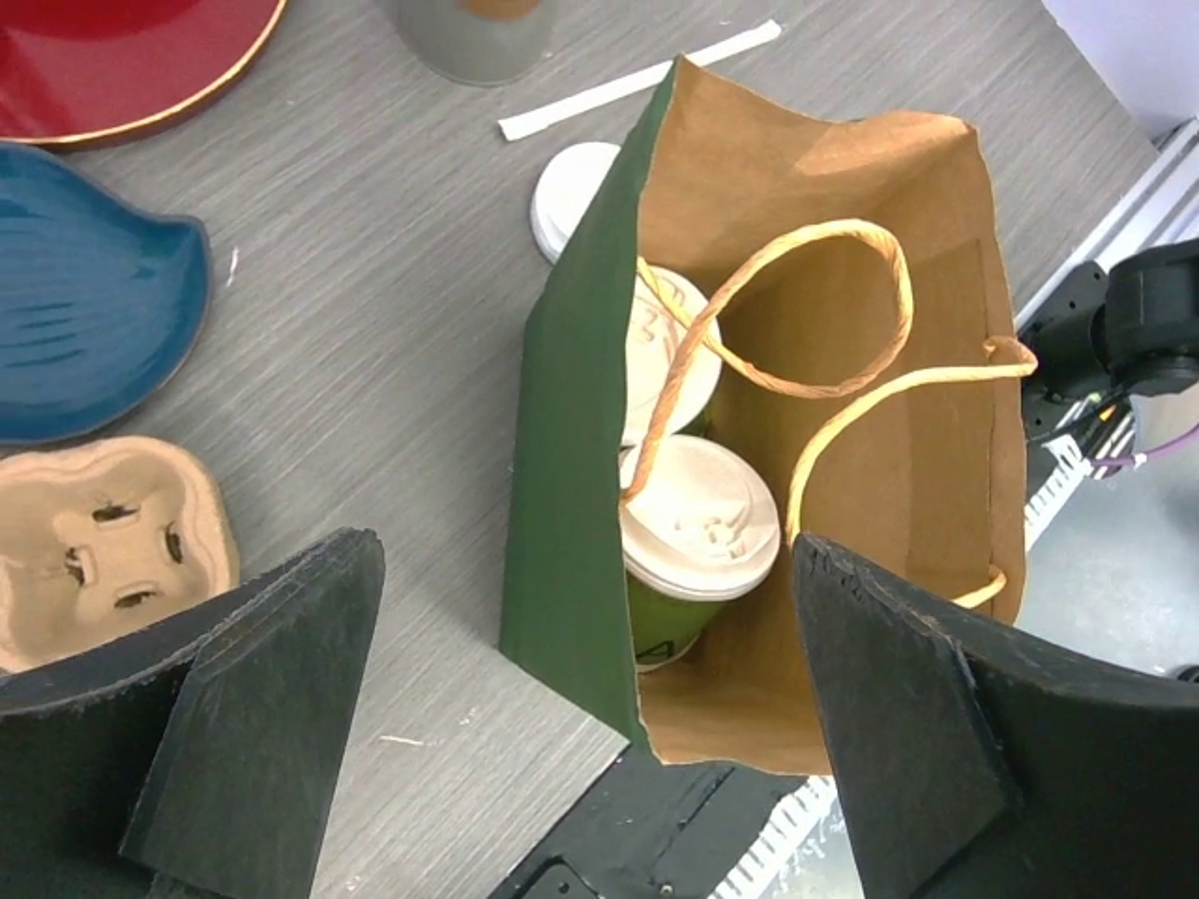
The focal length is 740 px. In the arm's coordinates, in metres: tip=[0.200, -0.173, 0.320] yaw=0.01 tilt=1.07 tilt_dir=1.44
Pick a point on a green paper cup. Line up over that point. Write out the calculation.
Green paper cup: at (697, 534)
Going straight down, the gripper lands at: (464, 573)
Gap right in the picture ≈ 0.092 m
Gap up in the picture ≈ 0.014 m
Picture right, in the arm's axes = (cos(yaw), sin(yaw)) = (cos(0.01), sin(0.01)) = (1.000, 0.010)
Picture up, in the arm's axes = (-sin(yaw), cos(yaw)) = (-0.010, 1.000)
Move = gap right × picture right + gap up × picture up = 0.092 × (1.000, 0.010) + 0.014 × (-0.010, 1.000) = (0.092, 0.015) m
Goal = tip + move = (0.200, -0.173) + (0.092, 0.015) = (0.292, -0.158) m
Length of the move = √(0.092² + 0.015²) = 0.093 m
Lined up already (within 0.02 m)? 0.093 ≥ 0.02, so no
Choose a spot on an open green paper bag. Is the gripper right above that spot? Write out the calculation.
Open green paper bag: at (562, 469)
Going straight down, the gripper lands at: (464, 573)
Gap right in the picture ≈ 0.021 m
Gap up in the picture ≈ 0.035 m
Picture right, in the arm's axes = (cos(yaw), sin(yaw)) = (cos(0.01), sin(0.01)) = (1.000, 0.010)
Picture up, in the arm's axes = (-sin(yaw), cos(yaw)) = (-0.010, 1.000)
Move = gap right × picture right + gap up × picture up = 0.021 × (1.000, 0.010) + 0.035 × (-0.010, 1.000) = (0.021, 0.035) m
Goal = tip + move = (0.200, -0.173) + (0.021, 0.035) = (0.221, -0.138) m
Length of the move = √(0.021² + 0.035²) = 0.041 m
Lined up (within 0.02 m)? 0.041 ≥ 0.02, so no
